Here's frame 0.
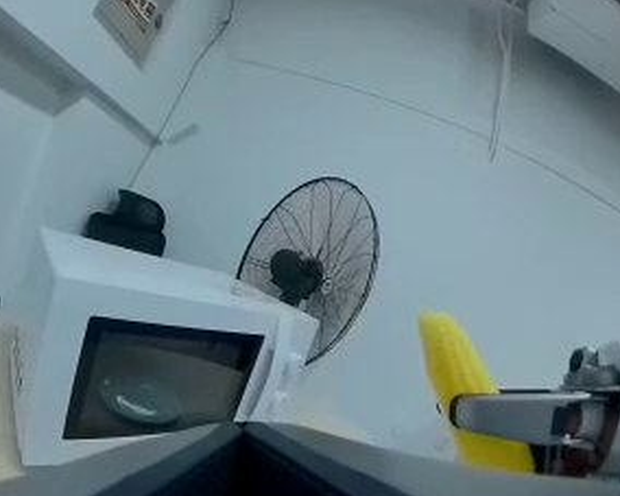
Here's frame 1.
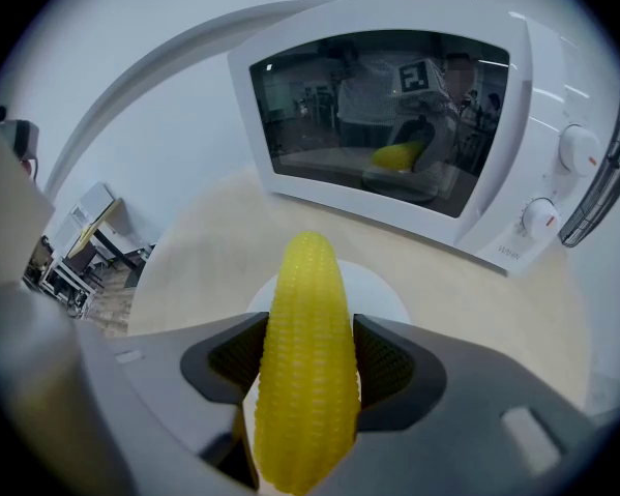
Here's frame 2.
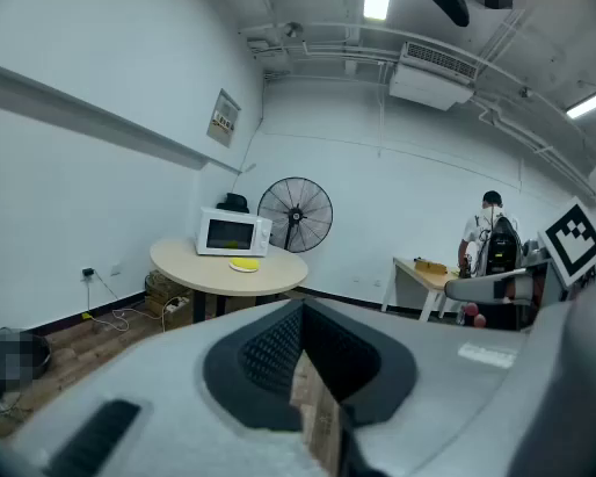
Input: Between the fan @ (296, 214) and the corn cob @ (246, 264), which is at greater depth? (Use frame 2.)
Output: The fan
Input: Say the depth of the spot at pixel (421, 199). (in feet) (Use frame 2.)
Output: 6.5 ft
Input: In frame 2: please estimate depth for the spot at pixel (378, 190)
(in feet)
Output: 6.8 ft
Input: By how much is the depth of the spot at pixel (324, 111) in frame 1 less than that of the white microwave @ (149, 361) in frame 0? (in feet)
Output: 0.7 ft
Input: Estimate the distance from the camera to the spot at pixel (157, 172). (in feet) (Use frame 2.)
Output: 4.0 ft
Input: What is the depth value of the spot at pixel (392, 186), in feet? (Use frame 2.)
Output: 6.6 ft
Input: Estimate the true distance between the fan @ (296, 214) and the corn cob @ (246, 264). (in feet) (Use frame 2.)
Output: 3.3 ft
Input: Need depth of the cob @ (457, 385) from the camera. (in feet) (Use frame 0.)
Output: 0.8 ft
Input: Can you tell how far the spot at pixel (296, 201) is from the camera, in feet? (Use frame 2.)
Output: 5.8 ft
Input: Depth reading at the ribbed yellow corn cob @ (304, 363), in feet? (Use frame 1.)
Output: 0.2 ft
